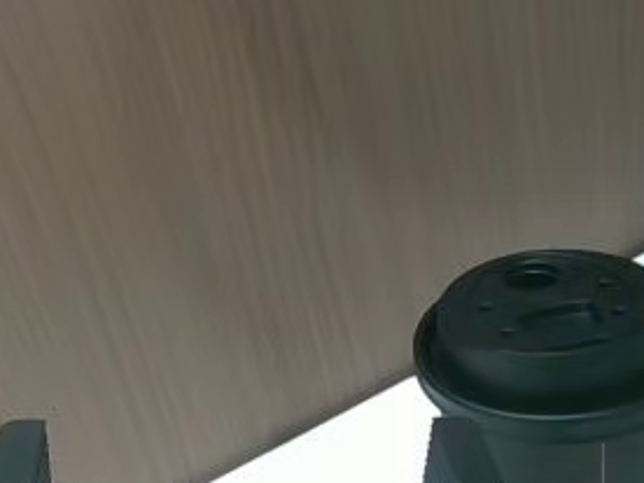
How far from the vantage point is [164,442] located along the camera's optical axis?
1.345ft

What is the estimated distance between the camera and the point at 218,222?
0.394m

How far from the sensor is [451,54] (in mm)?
436

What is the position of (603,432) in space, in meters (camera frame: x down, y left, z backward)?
(0.055, -0.080, -0.274)

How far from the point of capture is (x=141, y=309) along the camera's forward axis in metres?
0.386

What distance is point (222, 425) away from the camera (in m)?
0.425

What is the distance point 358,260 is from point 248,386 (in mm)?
79

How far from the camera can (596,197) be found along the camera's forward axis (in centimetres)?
51.2

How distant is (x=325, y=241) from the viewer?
427 millimetres

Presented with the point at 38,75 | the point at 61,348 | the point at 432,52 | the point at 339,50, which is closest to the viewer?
the point at 38,75

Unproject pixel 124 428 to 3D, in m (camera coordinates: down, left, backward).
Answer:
(0.083, 0.087, -0.397)

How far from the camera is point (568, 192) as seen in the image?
50.0 cm

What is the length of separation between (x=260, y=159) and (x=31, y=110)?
102mm

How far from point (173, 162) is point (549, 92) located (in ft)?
0.662

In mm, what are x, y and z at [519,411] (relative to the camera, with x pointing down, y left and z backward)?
(50, -57, -277)

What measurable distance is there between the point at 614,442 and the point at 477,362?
44 millimetres

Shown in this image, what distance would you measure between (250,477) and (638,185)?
267 millimetres

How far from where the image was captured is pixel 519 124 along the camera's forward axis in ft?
1.539

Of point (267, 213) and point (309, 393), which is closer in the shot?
point (267, 213)

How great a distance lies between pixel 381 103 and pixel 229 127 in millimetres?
76

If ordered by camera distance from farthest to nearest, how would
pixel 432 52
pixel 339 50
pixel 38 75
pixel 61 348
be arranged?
pixel 432 52 → pixel 339 50 → pixel 61 348 → pixel 38 75

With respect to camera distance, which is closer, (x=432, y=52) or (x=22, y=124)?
(x=22, y=124)
